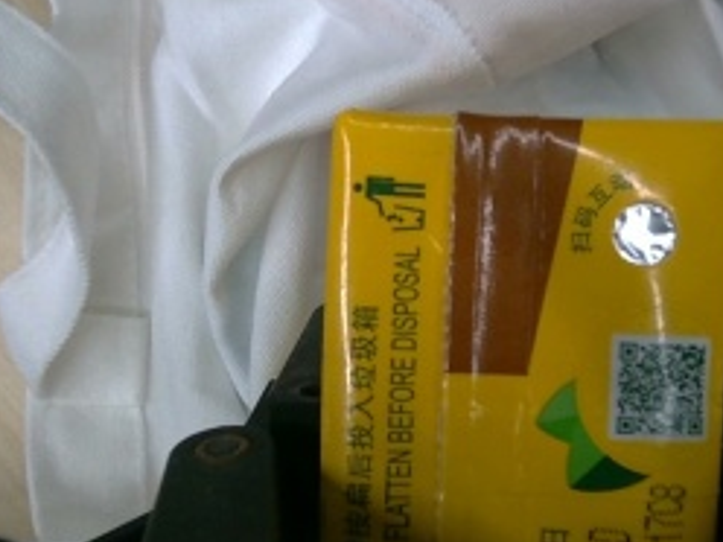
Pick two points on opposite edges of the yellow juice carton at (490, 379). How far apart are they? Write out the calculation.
Real span ≈ 4.3 cm
Edges: (326, 374), (722, 388)
Apparent span = √((722 − 326)² + (388 − 374)²) = 396 px
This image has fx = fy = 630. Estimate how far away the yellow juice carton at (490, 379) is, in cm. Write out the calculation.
Distance = focal length × real span ÷ apparent span = 630 × 4.3 ÷ 396 = 6.8 cm
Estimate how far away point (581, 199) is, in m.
0.067
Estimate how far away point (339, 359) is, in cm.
7.0
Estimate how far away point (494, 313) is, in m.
0.068
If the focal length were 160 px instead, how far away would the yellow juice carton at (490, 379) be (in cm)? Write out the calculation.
Distance = focal length × real span ÷ apparent span = 160 × 4.3 ÷ 396 = 1.7 cm
